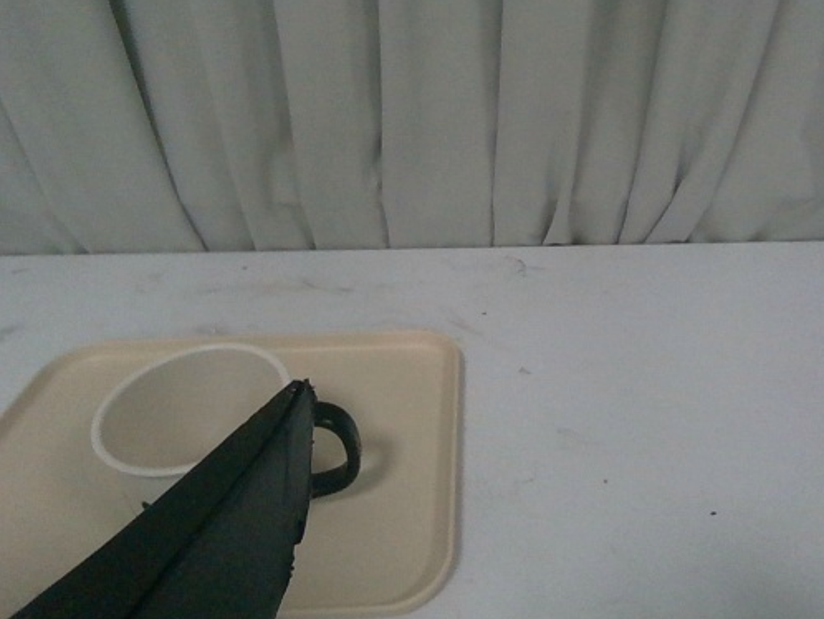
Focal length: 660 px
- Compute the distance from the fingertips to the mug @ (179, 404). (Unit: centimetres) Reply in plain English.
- 35.1 centimetres away.
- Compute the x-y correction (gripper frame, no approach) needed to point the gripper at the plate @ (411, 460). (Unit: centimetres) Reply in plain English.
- About 6.7 centimetres to the left and 26.4 centimetres down.
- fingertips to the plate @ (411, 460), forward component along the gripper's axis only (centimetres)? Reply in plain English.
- Something like 21.5 centimetres.
